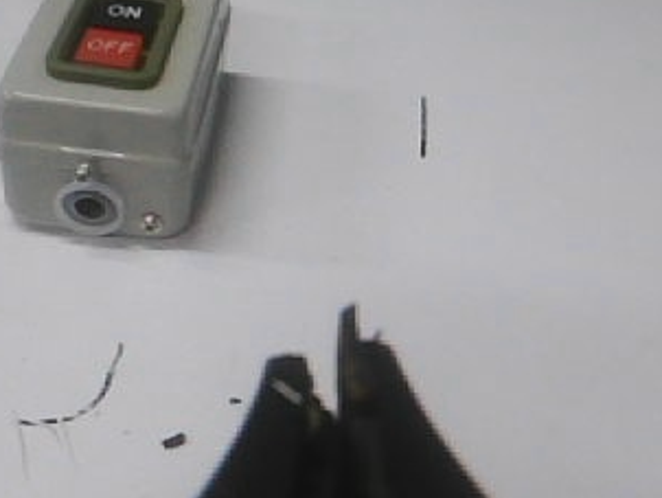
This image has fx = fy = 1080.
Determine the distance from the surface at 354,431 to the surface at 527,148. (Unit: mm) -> 314
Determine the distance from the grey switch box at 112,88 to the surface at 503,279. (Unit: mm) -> 134
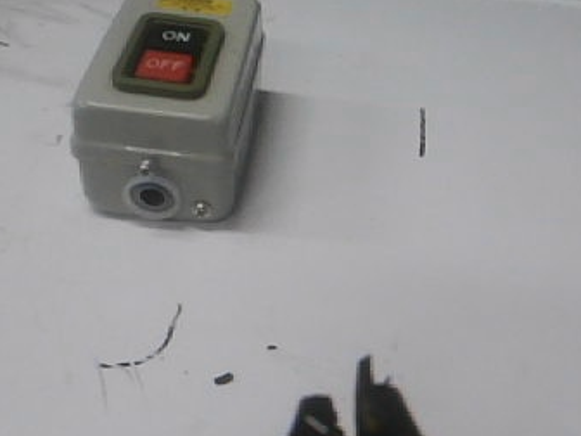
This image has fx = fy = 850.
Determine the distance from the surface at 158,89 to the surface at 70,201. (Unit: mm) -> 65
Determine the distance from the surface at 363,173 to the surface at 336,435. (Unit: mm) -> 270
